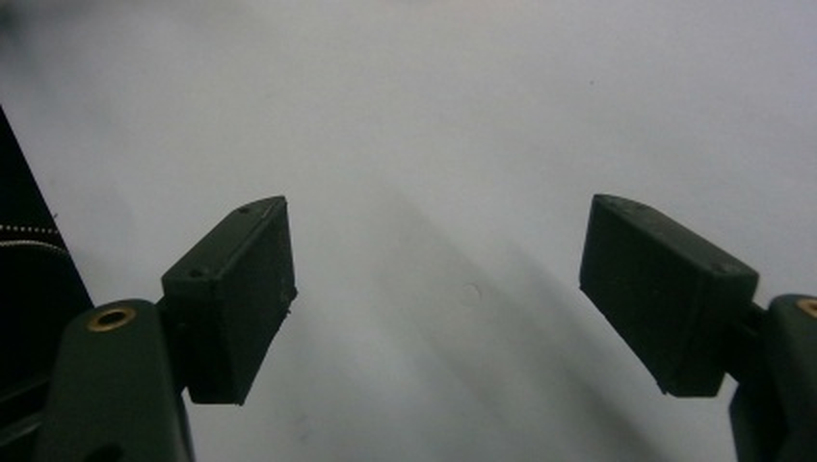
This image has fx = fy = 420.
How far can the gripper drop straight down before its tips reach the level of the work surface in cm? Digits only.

2.0

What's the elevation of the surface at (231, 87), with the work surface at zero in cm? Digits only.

0.0

